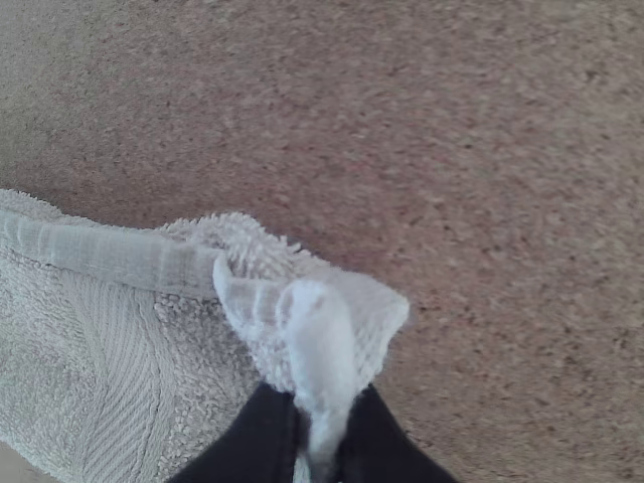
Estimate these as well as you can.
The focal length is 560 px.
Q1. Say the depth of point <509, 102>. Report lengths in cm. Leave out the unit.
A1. 8.5

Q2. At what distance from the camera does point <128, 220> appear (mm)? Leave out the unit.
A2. 125

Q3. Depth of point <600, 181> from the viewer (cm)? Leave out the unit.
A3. 8.1

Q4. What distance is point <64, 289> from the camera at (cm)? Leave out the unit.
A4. 11.5

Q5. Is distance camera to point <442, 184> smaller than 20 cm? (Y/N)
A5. Y

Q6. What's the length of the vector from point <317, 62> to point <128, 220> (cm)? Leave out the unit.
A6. 6.0

